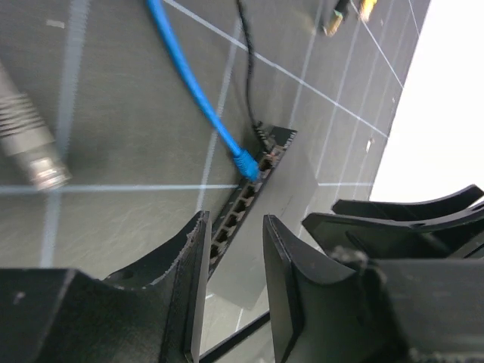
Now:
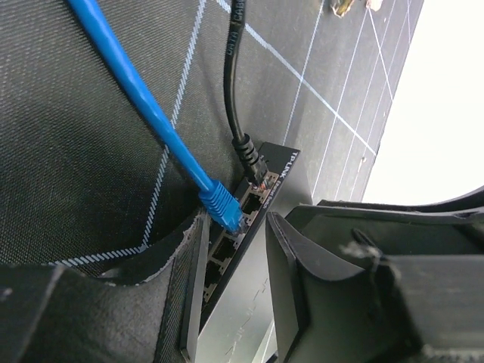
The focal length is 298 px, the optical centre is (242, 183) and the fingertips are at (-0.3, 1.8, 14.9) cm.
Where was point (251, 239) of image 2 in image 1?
[265, 187]
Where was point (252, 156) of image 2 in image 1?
[263, 135]
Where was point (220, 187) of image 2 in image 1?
[245, 153]
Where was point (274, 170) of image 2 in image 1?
[280, 144]
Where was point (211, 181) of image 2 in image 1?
[240, 149]
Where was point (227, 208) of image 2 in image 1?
[249, 165]
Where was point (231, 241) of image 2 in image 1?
[252, 188]
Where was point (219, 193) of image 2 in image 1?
[245, 156]
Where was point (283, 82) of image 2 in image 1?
[287, 86]
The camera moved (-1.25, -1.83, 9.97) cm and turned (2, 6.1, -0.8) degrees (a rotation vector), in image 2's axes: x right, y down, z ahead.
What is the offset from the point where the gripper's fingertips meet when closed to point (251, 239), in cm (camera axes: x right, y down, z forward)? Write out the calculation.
In image 1: (265, 187)
Lens distortion: small
Without the rotation = (265, 187) rotated by (-2, -6.1, 0.8) degrees = (233, 197)
Shift in y = 197 - 239 = -42 px
Pixels from centre = 197 - 183 = 14 px
Depth = (focal length * move down - pixels from centre * move ahead) / shift = (298 * (-1.83) - 14 * 9.97) / (-42) = (-545.34 - 139.58) / (-42) = -684.92 / (-42) = 16.3 cm
Right of the camera = (x - centre x) * depth / focal length = (251 - 242) * 16.3 / 298 = 0.5 cm
Down from the camera = (y - centre y) * depth / focal length = (239 - 183) * 16.3 / 298 = 3.1 cm
From the fingertips = (right, down, depth) - fingertips = (0.5, 3.1, 16.3) - (-0.3, 1.8, 14.9) = (0.8, 1.3, 1.4) cm
Between the fingers? no
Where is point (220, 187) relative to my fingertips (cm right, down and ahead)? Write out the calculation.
In image 1: (245, 153)
Lens distortion: small
Without the rotation = (245, 153) rotated by (-2, -6.1, 0.8) degrees = (214, 163)
Shift in y = 163 - 187 = -24 px
Pixels from centre = 163 - 183 = -20 px
Depth = (focal length * move down - pixels from centre * move ahead) / shift = (298 * (-1.83) - (-20) * 9.97) / (-24) = (-545.34 - (-199.4)) / (-24) = -345.94 / (-24) = 14.4 cm
Right of the camera = (x - centre x) * depth / focal length = (220 - 242) * 14.4 / 298 = -1.1 cm
Down from the camera = (y - centre y) * depth / focal length = (187 - 183) * 14.4 / 298 = 0.2 cm
From the fingertips = (right, down, depth) - fingertips = (-1.1, 0.2, 14.4) - (-0.3, 1.8, 14.9) = (-0.8, -1.6, -0.5) cm
Between the fingers? maybe
